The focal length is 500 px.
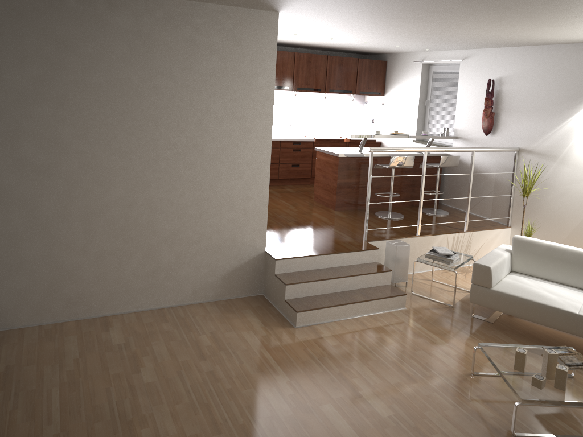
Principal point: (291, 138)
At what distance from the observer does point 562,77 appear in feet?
19.4

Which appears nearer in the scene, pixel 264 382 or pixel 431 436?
pixel 431 436

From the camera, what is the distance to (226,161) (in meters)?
4.71

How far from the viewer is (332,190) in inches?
272

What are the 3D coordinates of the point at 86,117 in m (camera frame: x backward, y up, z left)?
(-4.13, 0.18, 1.70)

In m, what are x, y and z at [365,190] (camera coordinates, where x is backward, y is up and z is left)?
(-7.02, -0.73, -1.05)

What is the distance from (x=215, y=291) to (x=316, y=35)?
353 centimetres

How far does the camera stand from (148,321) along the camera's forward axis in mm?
4327

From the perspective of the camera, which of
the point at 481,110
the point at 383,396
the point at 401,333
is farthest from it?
the point at 481,110

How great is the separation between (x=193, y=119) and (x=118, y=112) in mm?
651

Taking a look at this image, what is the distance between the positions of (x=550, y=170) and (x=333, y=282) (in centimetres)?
316

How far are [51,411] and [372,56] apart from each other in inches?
303

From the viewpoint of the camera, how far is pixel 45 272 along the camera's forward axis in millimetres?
4133

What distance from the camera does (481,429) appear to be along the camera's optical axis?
10.4 ft

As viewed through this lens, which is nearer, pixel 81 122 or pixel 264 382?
pixel 264 382

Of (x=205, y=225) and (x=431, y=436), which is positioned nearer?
(x=431, y=436)

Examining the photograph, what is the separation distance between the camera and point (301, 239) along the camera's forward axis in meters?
5.46

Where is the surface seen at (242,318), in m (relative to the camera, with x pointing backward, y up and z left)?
(-4.50, -1.62, 0.44)

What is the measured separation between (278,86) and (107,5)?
419cm

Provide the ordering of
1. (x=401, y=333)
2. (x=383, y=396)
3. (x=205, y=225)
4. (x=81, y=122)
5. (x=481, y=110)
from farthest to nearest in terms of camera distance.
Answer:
(x=481, y=110)
(x=205, y=225)
(x=401, y=333)
(x=81, y=122)
(x=383, y=396)

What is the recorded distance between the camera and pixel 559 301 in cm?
430

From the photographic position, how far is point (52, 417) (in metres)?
3.05

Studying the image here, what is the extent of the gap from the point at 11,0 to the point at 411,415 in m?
4.14
